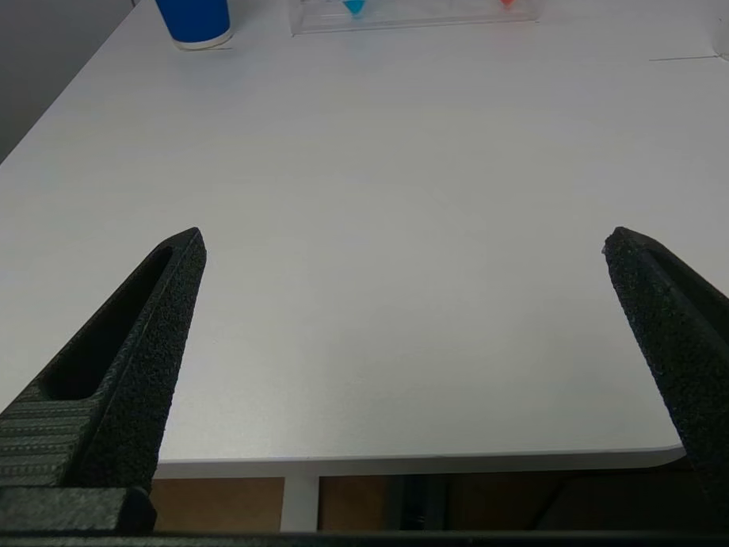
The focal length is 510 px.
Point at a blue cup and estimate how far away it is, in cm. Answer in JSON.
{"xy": [192, 1], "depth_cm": 46.3}
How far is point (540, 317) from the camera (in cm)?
24.9
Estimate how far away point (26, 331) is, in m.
0.265
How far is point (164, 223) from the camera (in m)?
0.318
